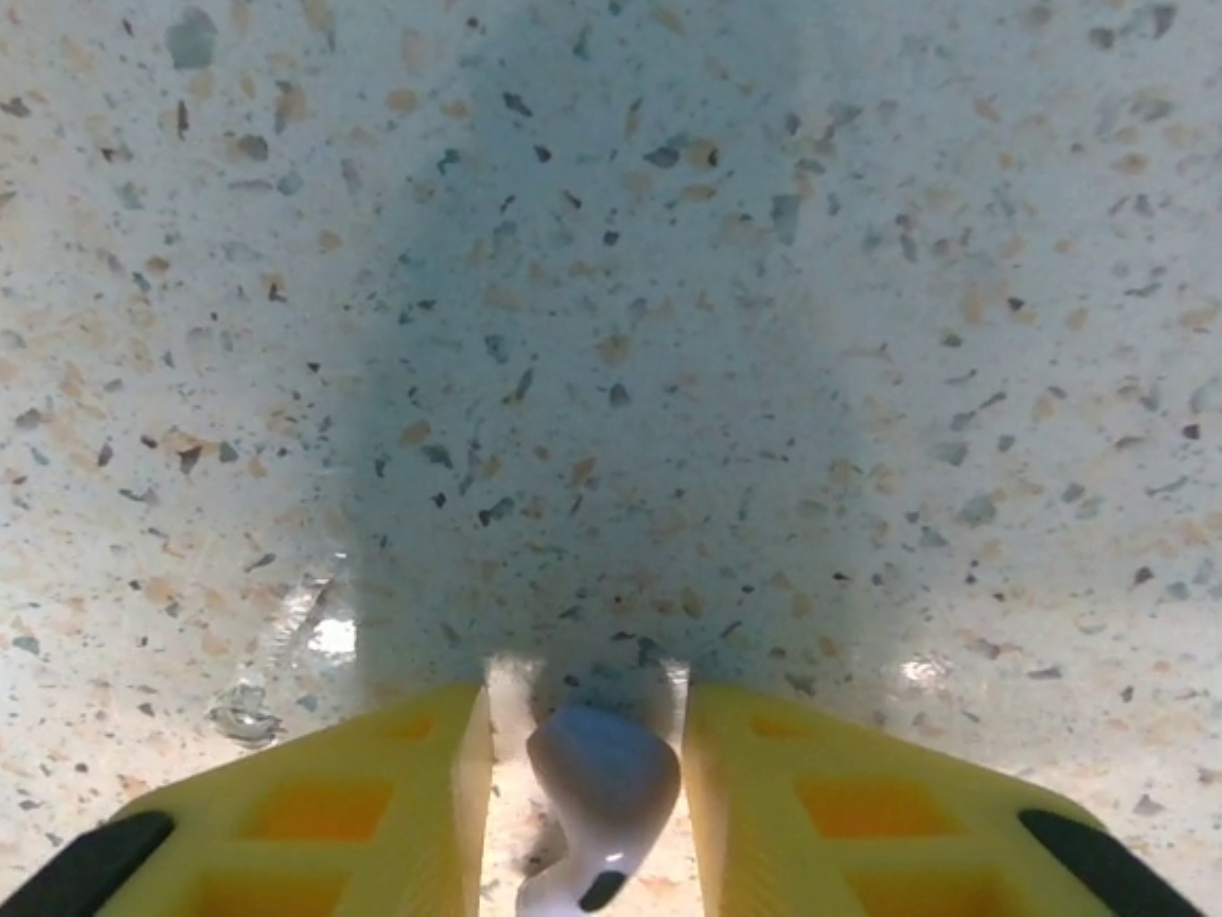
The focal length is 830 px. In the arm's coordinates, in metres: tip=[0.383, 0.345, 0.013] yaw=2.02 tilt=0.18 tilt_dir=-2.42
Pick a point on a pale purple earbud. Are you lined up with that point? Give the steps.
Pale purple earbud: pixel (603, 775)
Spot straight below the gripper: (588, 724)
Gap right in the image ≈ 0.002 m
Gap up in the image ≈ 0.000 m
Image right, in the arm's axes = (cos(yaw), sin(yaw)) = (cos(2.02), sin(2.02)) = (-0.434, 0.901)
Image up, in the arm's axes = (-sin(yaw), cos(yaw)) = (-0.901, -0.434)
Move = gap right × image right + gap up × image up = 0.002 × (-0.434, 0.901) + 0.000 × (-0.901, -0.434) = (-0.001, 0.002) m
Target = tip + move = (0.383, 0.345) + (-0.001, 0.002) = (0.382, 0.347) m
Distance to move = √((-0.001)² + 0.002²) = 0.002 m
Lined up (within 0.02 m)? 0.002 < 0.02, so yes
